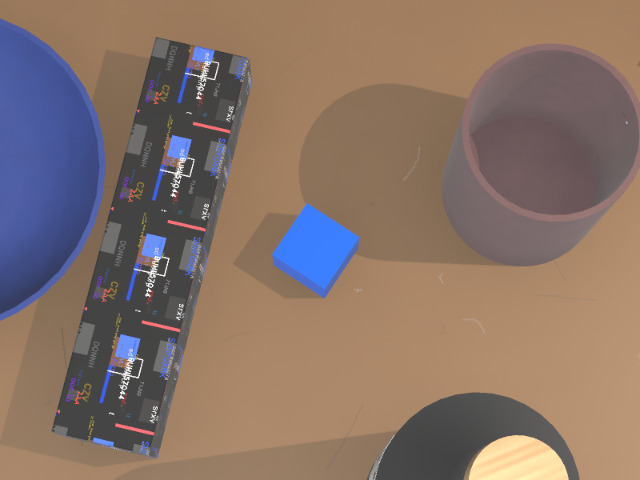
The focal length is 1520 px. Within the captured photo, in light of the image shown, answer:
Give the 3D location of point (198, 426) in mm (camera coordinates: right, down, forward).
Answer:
(-61, 93, 754)

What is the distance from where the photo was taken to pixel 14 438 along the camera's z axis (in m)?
0.753

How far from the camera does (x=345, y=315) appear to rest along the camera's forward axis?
76.4cm

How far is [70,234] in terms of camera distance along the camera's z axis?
746 millimetres

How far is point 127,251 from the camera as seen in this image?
28.71 inches

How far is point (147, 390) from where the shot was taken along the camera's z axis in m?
0.717

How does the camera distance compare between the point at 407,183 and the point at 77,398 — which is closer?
the point at 77,398

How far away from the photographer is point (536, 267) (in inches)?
30.27

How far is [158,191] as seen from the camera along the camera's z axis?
0.735m

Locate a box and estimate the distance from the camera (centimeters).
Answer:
[154,249], 73.0 centimeters

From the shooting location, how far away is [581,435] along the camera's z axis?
29.65 inches

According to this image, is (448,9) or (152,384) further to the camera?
(448,9)

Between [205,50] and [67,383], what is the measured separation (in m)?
0.176

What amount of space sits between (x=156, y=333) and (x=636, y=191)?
0.836ft

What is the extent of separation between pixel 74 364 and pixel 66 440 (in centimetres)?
5.3

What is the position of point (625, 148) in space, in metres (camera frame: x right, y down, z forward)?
(0.140, -0.042, 0.695)

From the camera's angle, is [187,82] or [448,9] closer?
[187,82]

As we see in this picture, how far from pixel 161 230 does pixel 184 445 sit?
0.109 m
